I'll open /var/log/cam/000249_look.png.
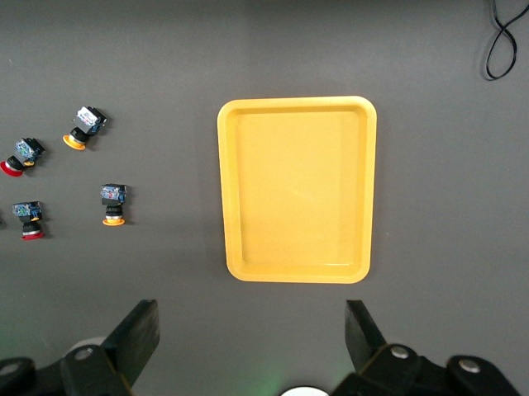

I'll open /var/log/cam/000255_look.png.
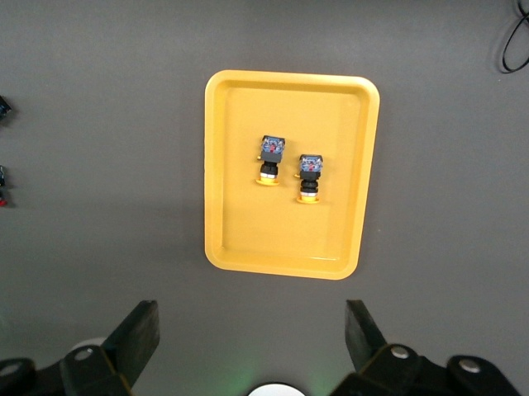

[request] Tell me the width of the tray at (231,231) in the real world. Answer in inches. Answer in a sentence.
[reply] The real width of the tray at (231,231) is roughly 10.5 inches.
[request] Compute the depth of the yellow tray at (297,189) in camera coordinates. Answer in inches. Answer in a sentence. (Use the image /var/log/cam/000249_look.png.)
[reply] The camera is separated from the yellow tray at (297,189) by 23.1 inches.
